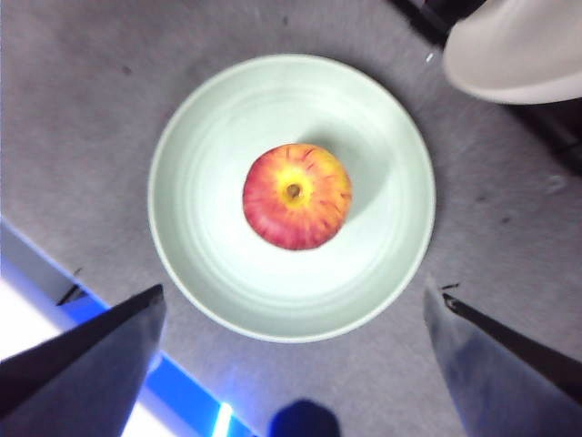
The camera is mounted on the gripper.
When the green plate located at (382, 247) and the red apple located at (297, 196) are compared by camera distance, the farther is the green plate.
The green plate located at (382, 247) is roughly 20.0 cm across.
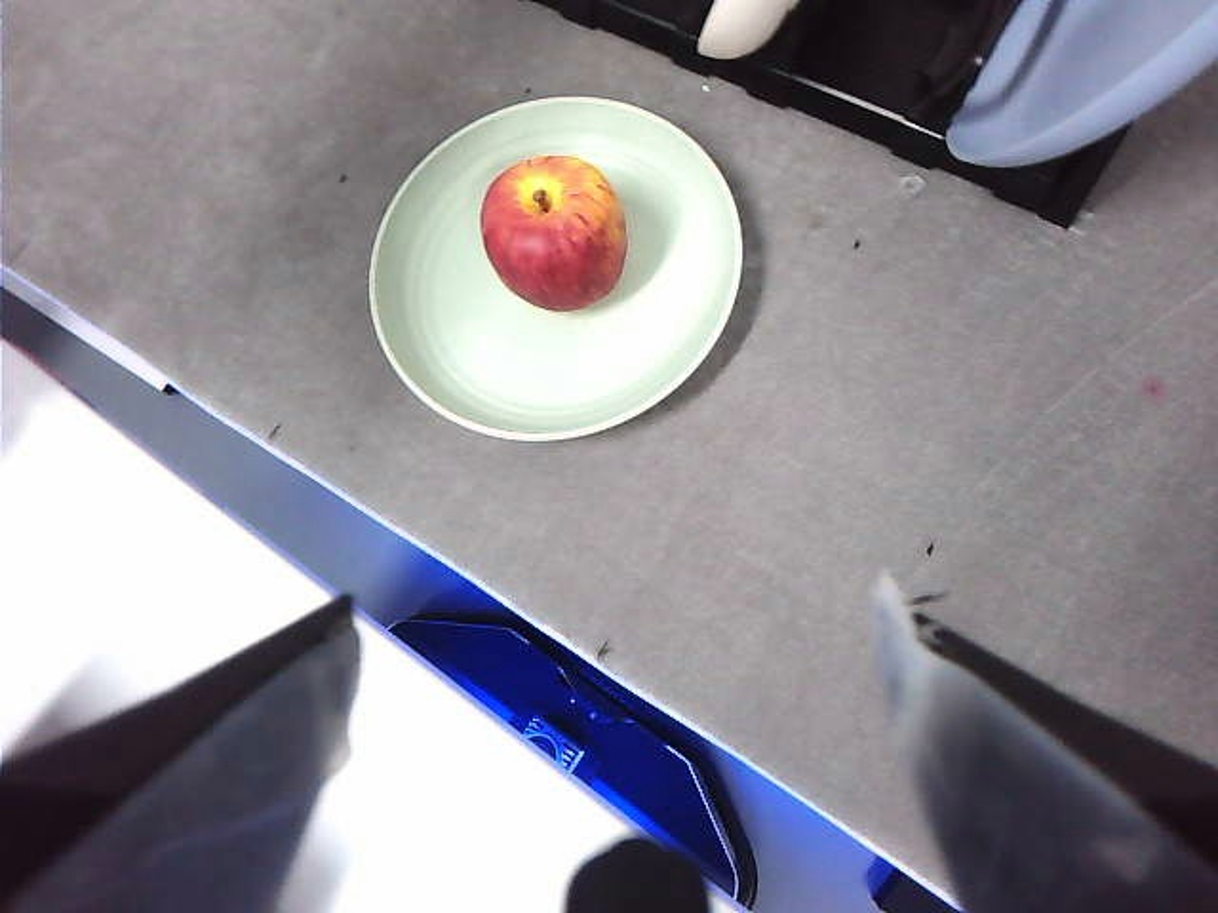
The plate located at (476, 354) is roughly 19.8 cm across.
